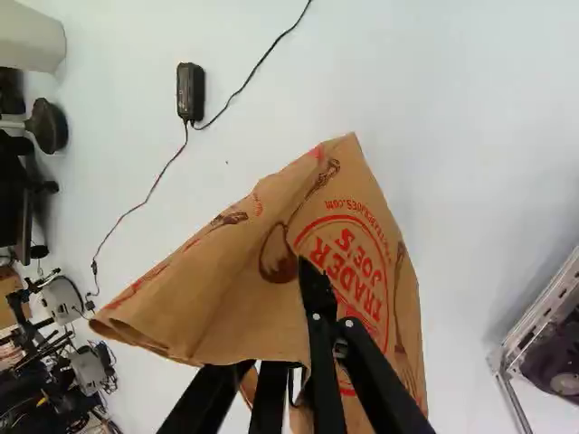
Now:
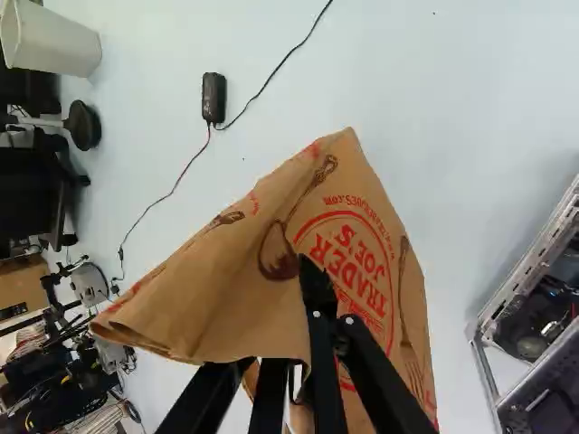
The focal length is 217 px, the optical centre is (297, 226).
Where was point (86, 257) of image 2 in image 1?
[58, 270]
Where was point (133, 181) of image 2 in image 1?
[104, 187]
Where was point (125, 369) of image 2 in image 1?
[106, 389]
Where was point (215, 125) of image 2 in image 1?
[193, 123]
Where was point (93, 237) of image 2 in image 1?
[64, 249]
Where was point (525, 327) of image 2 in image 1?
[561, 362]
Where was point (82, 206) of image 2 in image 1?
[51, 215]
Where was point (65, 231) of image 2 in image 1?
[34, 243]
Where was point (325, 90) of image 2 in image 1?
[320, 83]
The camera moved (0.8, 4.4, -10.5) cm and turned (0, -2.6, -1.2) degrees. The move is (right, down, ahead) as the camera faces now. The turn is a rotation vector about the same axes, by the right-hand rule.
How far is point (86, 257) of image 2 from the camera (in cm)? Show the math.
Same point in image 1: (58, 270)
Lens distortion: too large to triangulate
Depth ≈ 188.8 cm
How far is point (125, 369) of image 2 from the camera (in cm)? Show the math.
Same point in image 1: (106, 389)
Lens distortion: too large to triangulate
Depth ≈ 212.6 cm
